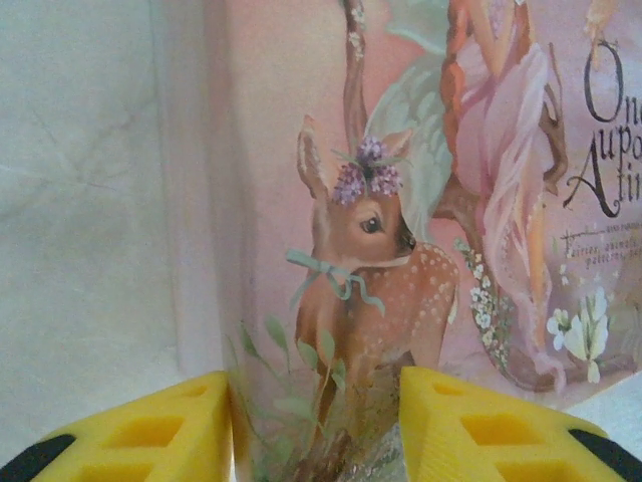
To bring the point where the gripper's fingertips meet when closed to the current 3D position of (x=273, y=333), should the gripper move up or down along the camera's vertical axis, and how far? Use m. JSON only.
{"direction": "up", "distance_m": 0.019}

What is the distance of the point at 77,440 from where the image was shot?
6.2cm

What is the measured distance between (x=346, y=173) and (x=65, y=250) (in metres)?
0.101

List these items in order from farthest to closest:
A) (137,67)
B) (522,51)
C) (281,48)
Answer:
(137,67) > (522,51) > (281,48)

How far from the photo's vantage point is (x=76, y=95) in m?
0.126

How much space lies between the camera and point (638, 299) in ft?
0.457

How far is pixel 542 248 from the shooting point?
0.368ft

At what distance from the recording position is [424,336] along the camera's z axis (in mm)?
88

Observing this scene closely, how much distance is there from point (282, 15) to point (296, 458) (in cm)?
8.1

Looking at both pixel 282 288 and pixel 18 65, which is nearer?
pixel 282 288

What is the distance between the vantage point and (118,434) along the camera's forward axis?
65 millimetres

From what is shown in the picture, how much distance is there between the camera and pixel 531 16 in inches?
4.16

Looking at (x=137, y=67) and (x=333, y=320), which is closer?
(x=333, y=320)

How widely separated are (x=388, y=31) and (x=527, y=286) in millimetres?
76

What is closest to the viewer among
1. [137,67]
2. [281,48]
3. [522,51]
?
[281,48]

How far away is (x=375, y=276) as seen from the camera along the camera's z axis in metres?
0.080

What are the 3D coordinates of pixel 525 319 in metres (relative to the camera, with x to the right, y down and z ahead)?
(0.058, 0.022, 0.109)

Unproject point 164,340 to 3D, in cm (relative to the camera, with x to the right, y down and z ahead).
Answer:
(-5.5, 3.6, 14.3)

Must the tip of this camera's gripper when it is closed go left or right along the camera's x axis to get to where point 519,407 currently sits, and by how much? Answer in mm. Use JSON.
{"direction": "right", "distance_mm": 36}

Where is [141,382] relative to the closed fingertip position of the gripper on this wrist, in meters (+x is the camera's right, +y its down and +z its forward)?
(-0.063, 0.015, 0.047)

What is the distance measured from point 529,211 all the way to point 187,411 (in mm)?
98

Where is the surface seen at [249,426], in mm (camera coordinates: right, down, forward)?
(-12, 34, 72)

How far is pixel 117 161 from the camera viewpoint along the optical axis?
133mm

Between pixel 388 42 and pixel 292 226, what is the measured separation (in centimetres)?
4.3

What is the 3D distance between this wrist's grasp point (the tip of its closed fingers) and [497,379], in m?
0.049

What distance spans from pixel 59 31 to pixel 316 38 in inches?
3.92

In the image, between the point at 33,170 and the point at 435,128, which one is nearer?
the point at 435,128
